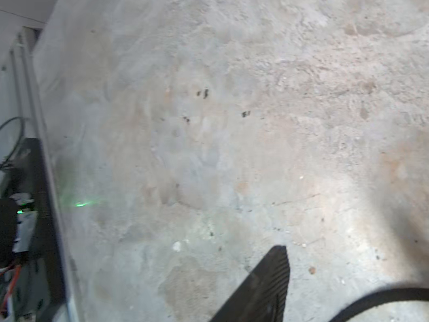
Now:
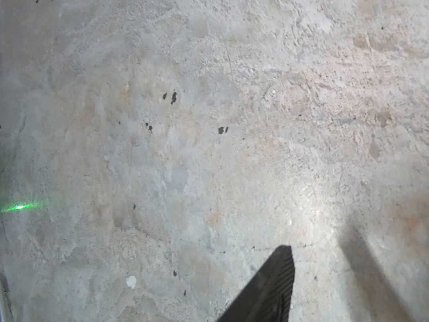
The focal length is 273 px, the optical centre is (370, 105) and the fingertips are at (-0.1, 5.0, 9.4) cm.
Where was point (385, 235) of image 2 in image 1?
[374, 177]
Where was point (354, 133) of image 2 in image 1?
[348, 102]
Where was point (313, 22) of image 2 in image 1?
[313, 19]
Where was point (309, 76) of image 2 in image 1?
[311, 62]
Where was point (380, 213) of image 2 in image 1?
[370, 161]
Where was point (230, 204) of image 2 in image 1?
[253, 172]
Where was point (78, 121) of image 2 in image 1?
[129, 123]
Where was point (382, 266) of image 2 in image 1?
[373, 202]
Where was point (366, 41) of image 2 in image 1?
[354, 29]
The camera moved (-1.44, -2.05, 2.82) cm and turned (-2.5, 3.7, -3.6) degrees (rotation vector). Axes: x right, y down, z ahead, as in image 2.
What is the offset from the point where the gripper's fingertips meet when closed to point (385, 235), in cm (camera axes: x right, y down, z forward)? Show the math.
Match in image 1: (374, 177)
Lens distortion: small
Without the rotation = (374, 177) rotated by (2.5, -3.7, 3.6) degrees = (352, 164)
Disparity in y = 164 − 235 = -71 px
Pixels from centre = 164 − 105 = 59 px
Depth = (focal length × move down − pixels from centre × move ahead) / disparity = (273 × (-2.05) − 59 × 2.82) / (-71) = (-559.65 − 166.38) / (-71) = -726.03 / (-71) = 10.2 cm
Right of the camera ≈ 0.6 cm
Down from the camera ≈ 4.5 cm
Offset = (right, down, depth) − fingertips = (0.6, 4.5, 10.2) − (-0.1, 5.0, 9.4) = (0.7, -0.5, 0.8) cm
If I closed now, would that point be between the fingertips? maybe
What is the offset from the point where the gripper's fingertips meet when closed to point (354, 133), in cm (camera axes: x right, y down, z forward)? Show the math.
Match in image 1: (348, 102)
Lens distortion: small
Without the rotation = (348, 102) rotated by (2.5, -3.7, 3.6) degrees = (331, 88)
Disparity in y = 88 − 133 = -45 px
Pixels from centre = 88 − 105 = -17 px
Depth = (focal length × move down − pixels from centre × move ahead) / disparity = (273 × (-2.05) − (-17) × 2.82) / (-45) = (-559.65 − (-47.94)) / (-45) = -511.71 / (-45) = 11.4 cm
Right of the camera = (x − centre x) × depth / focal length = (354 − 370) × 11.4 / 273 = -0.7 cm
Down from the camera = (y − centre y) × depth / focal length = (133 − 105) × 11.4 / 273 = 1.2 cm
Offset = (right, down, depth) − fingertips = (-0.7, 1.2, 11.4) − (-0.1, 5.0, 9.4) = (-0.6, -3.8, 2.0) cm
If I closed now, would that point be between the fingertips? no
